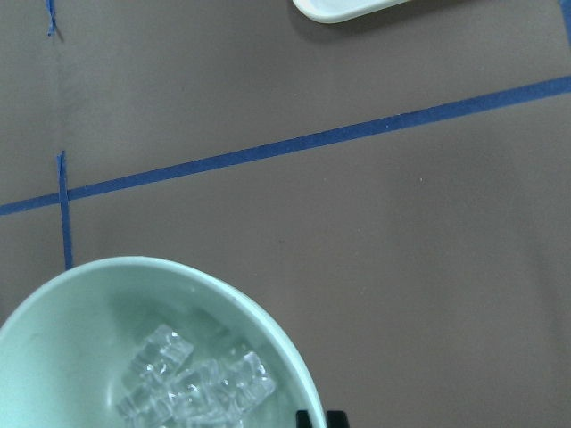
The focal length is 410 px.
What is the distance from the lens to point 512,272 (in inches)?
9.68

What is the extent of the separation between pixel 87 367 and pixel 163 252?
0.463 ft

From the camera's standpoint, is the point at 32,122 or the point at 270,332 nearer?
the point at 270,332

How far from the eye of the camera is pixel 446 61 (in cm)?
26.5

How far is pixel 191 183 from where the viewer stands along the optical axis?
32.7 centimetres

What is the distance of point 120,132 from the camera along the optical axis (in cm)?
35.4

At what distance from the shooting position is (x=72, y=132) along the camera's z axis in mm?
373

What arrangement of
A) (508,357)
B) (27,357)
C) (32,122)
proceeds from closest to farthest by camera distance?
(27,357), (508,357), (32,122)

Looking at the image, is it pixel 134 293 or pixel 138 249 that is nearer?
pixel 134 293

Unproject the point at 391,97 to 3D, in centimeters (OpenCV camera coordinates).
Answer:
(7.0, -7.7, 27.6)

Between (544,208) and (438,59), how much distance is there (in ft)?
0.371

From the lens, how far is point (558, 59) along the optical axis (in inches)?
9.55

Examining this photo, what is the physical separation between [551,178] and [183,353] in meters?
0.227

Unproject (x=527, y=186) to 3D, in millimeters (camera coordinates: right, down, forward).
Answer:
(143, -15, 245)

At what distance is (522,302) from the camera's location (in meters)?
0.243

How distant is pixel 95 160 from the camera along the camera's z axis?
363 millimetres

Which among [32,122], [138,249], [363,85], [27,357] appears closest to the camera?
[27,357]

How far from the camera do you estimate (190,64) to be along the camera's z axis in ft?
1.091

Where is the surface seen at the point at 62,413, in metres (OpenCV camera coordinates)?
(-0.106, 0.095, 0.194)

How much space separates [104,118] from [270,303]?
21.9 cm

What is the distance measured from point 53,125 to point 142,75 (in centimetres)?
10.7

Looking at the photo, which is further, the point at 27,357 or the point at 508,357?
the point at 508,357

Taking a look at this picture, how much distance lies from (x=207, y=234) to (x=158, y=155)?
0.264 feet
